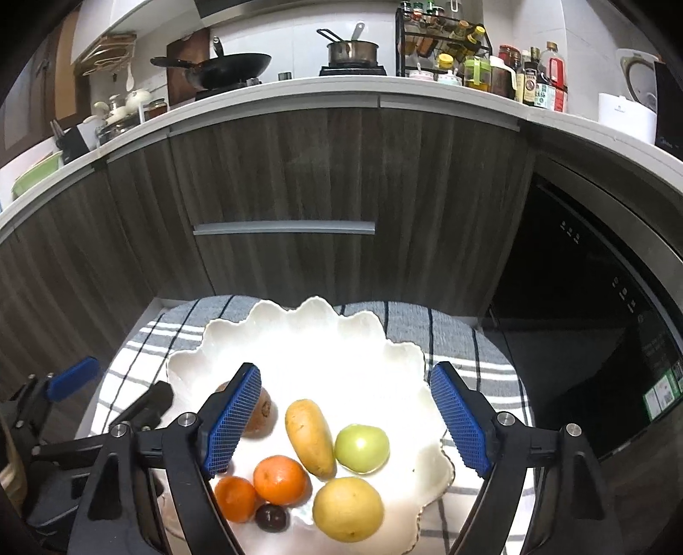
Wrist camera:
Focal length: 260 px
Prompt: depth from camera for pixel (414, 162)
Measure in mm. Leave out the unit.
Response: 560

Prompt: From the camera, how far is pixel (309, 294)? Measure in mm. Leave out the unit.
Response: 875

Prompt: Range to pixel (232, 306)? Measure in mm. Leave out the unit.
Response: 385

